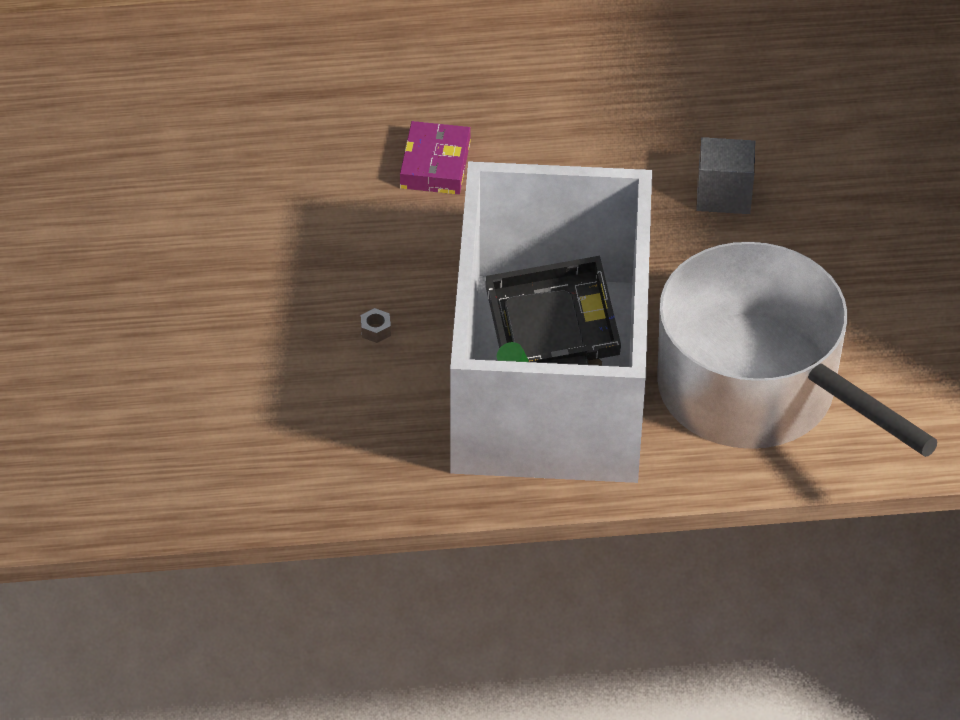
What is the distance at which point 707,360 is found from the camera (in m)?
3.444

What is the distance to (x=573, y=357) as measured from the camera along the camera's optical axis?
3356mm

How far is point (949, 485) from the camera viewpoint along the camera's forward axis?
3335 mm

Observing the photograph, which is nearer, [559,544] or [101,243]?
[101,243]

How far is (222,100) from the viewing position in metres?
3.715

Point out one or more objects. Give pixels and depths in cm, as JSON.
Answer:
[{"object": "pot", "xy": [759, 349], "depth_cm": 345.5}, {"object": "nut", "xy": [375, 331], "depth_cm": 345.1}]

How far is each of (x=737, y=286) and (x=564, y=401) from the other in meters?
0.316

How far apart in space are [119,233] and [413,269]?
1.116ft

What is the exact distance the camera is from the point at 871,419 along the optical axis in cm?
323.7

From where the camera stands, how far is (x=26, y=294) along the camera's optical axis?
350.7 centimetres

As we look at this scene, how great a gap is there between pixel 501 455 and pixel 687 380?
21.3cm

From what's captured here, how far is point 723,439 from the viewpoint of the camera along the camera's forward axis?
3.362 m

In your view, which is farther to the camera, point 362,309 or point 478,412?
point 362,309

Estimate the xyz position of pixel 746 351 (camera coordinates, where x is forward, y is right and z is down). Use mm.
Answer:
(3453, 294, -9)

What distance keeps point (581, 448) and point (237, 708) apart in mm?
842

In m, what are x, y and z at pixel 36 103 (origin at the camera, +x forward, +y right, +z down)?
(3.709, -0.525, -0.304)

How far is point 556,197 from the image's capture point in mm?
3425

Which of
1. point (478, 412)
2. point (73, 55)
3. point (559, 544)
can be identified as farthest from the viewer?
point (559, 544)
